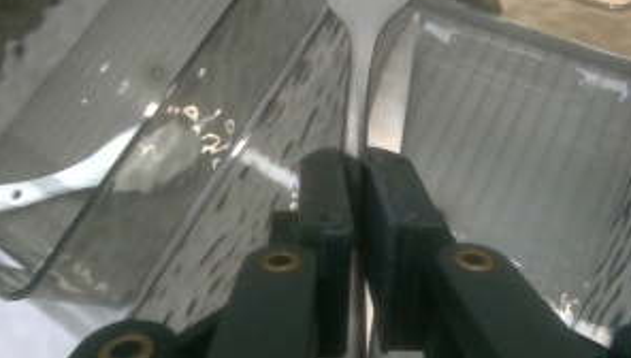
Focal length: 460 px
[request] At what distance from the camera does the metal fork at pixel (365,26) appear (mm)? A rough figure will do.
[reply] 127 mm
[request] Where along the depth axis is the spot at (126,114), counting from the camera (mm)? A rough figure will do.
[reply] 287 mm
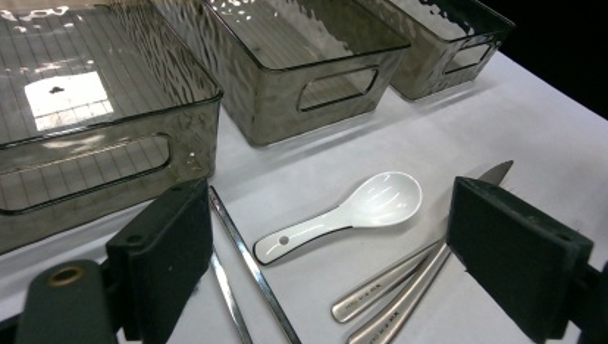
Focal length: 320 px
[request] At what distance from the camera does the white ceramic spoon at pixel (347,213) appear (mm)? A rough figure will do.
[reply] 237 mm
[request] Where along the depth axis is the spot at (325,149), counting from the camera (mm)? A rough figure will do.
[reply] 280 mm
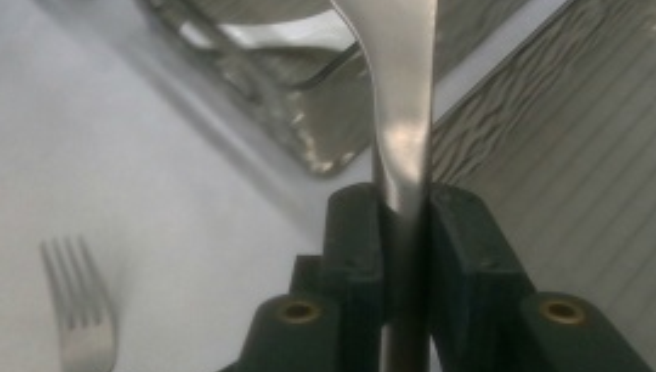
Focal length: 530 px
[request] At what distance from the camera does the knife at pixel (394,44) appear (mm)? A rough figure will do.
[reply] 96 mm
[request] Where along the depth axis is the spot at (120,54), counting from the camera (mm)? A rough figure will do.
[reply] 295 mm
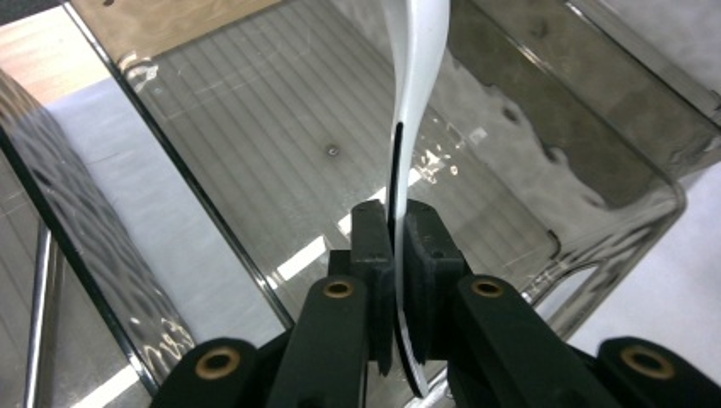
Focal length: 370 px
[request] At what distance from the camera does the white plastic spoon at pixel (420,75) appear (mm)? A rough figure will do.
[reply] 91 mm
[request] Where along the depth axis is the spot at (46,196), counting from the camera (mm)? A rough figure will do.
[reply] 117 mm
